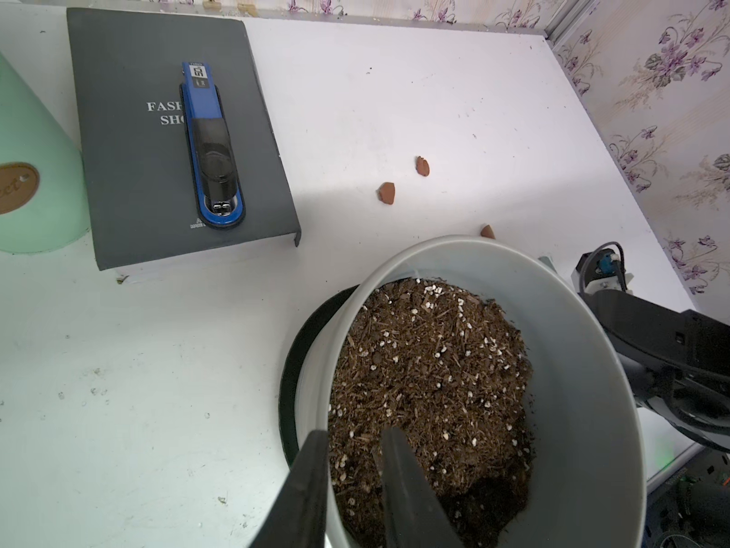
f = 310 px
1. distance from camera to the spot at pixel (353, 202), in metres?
Approx. 0.380 metres.
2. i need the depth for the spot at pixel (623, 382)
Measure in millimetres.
Approx. 194 millimetres.
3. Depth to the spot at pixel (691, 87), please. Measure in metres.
Approx. 0.551 metres.
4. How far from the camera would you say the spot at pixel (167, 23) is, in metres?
Approx. 0.328 metres.
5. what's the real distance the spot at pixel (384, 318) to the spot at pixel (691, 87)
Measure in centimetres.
Approx. 72.8 centimetres.
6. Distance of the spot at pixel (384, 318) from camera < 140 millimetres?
No.
